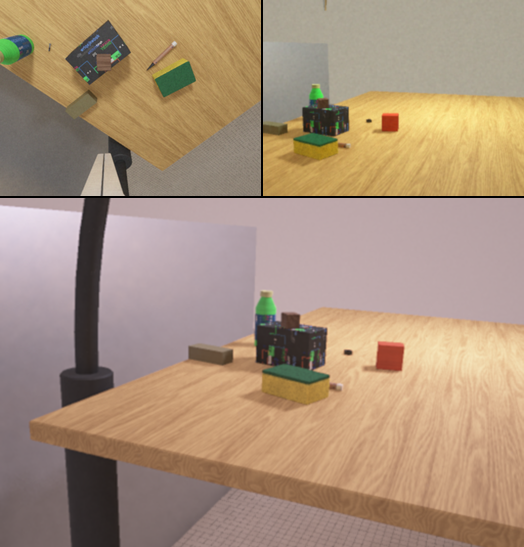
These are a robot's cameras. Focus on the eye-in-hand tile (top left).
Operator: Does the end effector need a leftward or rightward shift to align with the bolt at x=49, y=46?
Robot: left
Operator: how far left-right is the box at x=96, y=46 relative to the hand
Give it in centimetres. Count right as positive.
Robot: -2.8
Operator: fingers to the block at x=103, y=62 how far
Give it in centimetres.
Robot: 27.2
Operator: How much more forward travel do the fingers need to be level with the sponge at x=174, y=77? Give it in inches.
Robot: 13.6
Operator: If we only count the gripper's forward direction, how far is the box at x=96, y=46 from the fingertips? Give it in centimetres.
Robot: 30.1
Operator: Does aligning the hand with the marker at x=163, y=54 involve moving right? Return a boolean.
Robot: true
